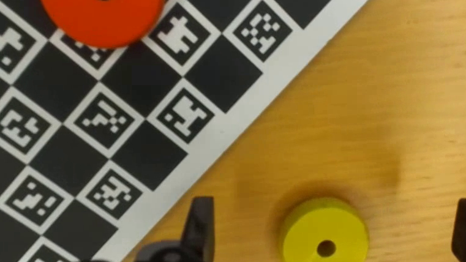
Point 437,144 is 0 centimeters above the work surface.
